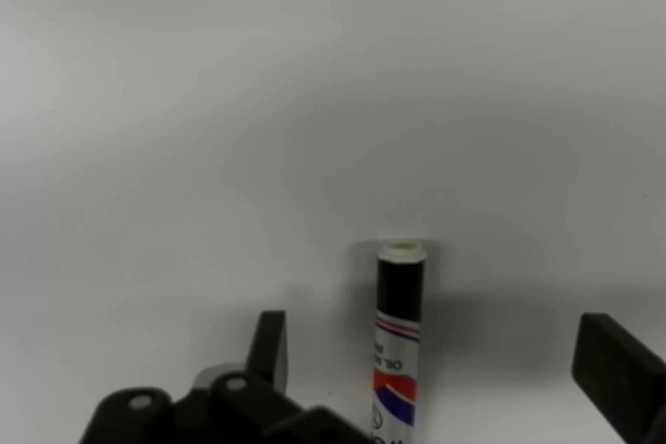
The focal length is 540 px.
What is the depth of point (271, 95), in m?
0.172
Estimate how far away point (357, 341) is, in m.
0.198
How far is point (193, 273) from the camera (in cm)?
19.1
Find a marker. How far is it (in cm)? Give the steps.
Location: (400, 255)
Opposite edges: (373, 345), (418, 347)
Size in pixels = √((418 − 373)² + (347 − 345)²) = 45 px
True size ≈ 1.5 cm
Distance = focal length × true size / size in pixels = 540 × 1.5 / 45 = 18.0 cm
